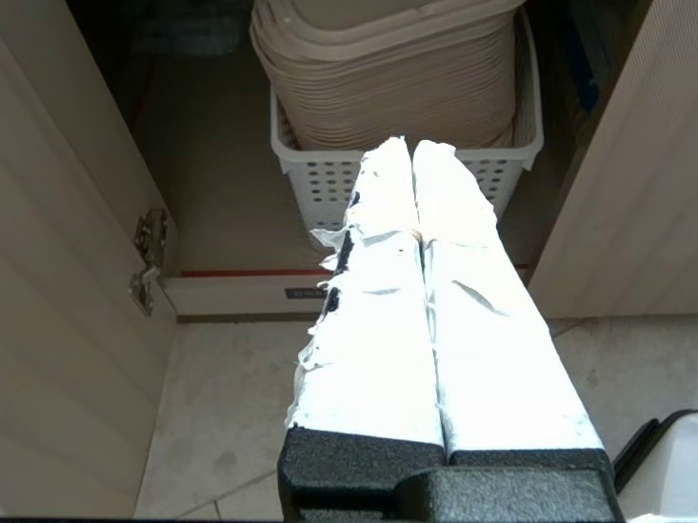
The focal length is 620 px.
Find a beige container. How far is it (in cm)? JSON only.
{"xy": [385, 6], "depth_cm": 50.6}
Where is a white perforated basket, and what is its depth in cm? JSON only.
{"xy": [322, 170], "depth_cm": 60.7}
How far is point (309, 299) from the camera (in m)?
0.711
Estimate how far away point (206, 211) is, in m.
0.786
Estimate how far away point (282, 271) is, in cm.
70.9
